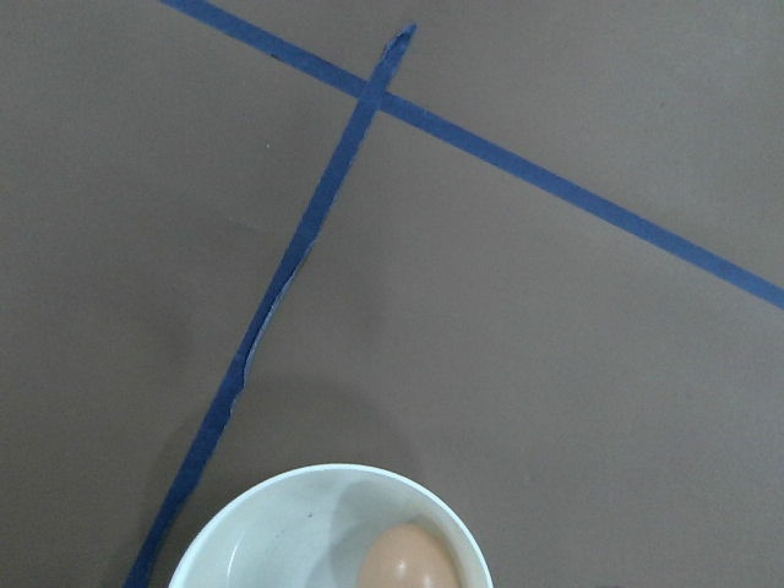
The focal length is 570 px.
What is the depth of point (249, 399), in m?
0.251
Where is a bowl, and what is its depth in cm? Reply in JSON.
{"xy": [303, 527], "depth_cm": 24.6}
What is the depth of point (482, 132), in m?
0.278
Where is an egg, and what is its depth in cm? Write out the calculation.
Pixel: (407, 557)
Edge pixels: (366, 555), (448, 555)
Span in the image = 448 − 366 = 82 px
True span ≈ 3.5 cm
Distance from the camera = focal length × true span ÷ span in the image = 570 × 3.5 ÷ 82 = 24.3 cm
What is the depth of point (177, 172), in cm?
25.4
